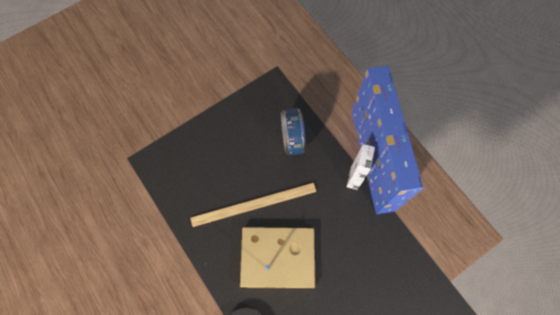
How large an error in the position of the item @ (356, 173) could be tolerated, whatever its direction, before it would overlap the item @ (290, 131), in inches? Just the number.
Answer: 4
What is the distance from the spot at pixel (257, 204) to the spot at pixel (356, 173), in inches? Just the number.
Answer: 8
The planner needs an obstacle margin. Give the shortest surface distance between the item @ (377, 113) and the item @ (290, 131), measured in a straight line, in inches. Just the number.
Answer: 4
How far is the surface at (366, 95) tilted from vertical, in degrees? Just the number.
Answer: 0
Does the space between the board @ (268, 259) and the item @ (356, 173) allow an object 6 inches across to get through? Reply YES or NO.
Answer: NO
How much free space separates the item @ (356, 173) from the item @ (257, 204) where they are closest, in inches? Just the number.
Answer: 2
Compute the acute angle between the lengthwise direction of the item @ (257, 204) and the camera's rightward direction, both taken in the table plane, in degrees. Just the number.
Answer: 16
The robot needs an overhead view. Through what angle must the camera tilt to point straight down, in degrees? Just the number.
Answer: 19
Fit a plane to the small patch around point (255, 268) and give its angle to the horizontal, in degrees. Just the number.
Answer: 0
